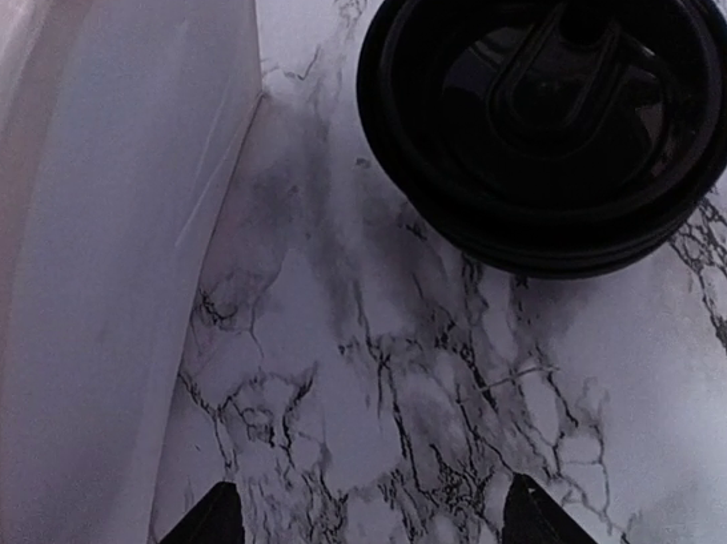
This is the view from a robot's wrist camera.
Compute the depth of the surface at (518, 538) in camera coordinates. Maybe 3.3 in.
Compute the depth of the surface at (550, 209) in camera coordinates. Maybe 3.3 in.
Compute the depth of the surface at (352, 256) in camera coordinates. Maybe 5.9 in.
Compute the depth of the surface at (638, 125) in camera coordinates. Maybe 3.6 in.
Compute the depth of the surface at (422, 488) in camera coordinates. Maybe 5.0 in.
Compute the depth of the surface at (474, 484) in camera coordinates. Maybe 4.7 in.
